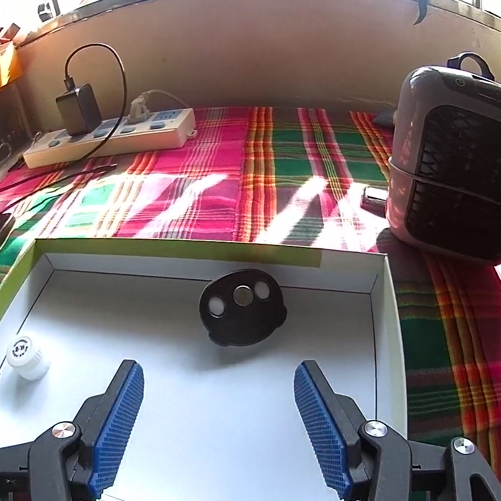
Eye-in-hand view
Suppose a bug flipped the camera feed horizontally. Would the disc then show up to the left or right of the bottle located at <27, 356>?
left

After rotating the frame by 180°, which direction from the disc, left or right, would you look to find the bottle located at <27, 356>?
right

